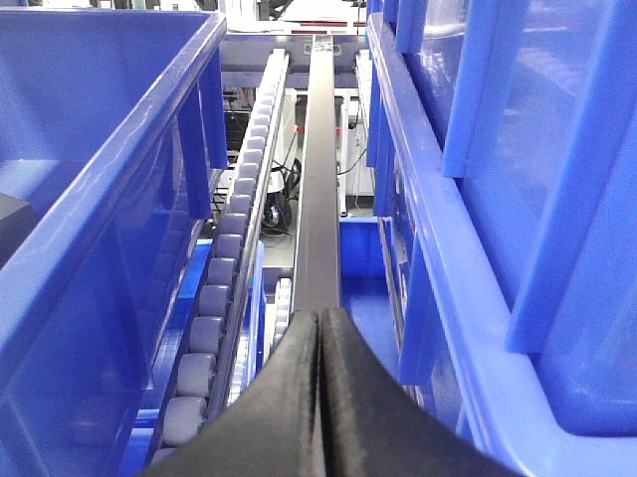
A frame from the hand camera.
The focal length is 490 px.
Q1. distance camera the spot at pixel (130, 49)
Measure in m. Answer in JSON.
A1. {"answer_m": 0.498}

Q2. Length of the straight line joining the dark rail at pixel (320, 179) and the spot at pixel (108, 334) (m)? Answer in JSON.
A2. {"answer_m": 0.314}

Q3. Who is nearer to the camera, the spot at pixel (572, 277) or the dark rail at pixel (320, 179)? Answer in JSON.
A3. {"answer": "spot at pixel (572, 277)"}

